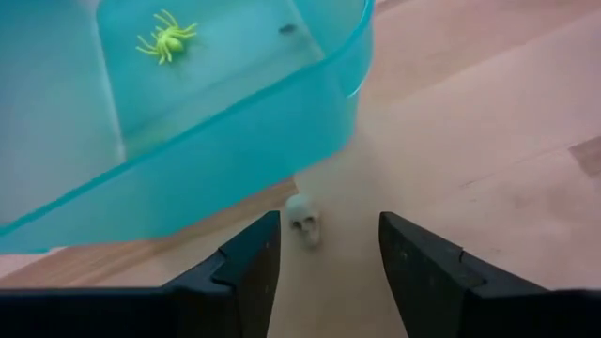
depth check: moving the green bin at pixel (217, 160) to the tiny pale skull at pixel (302, 221), does it go closer to the camera or farther from it?
1. farther
2. closer
1. farther
Is the gripper located right or left of the tiny pale skull at pixel (302, 221) in the camera view?
1. left
2. right
2. right
In the camera image, which side of the gripper is the green bin at pixel (217, 160) on: left or right?
1. left
2. right
1. left
To place the tiny pale skull at pixel (302, 221) at the green bin at pixel (217, 160), would a person move it down or up in the picture?
1. down
2. up
2. up
